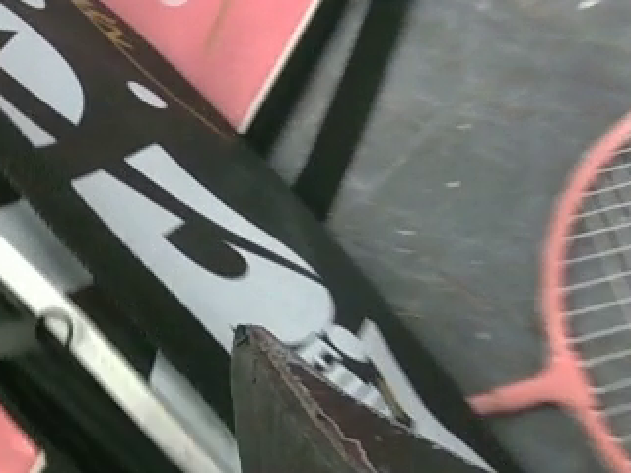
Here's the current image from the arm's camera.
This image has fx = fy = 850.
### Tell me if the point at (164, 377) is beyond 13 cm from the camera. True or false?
true

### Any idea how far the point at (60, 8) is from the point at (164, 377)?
16.8 cm

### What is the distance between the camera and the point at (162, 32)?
39.2 cm

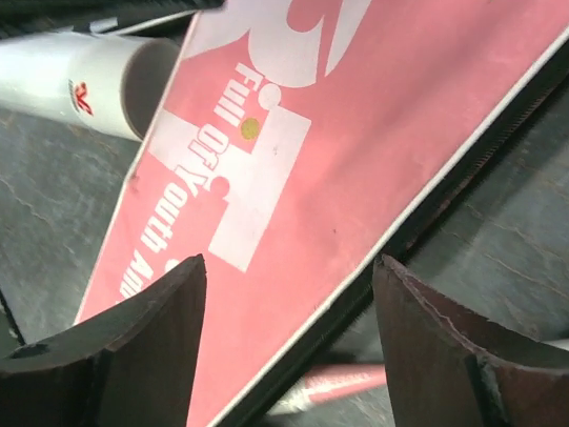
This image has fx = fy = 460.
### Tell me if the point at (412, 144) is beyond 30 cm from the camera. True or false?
false

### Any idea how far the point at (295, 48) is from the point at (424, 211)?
10.2 cm

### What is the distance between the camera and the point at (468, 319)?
9.1 cm

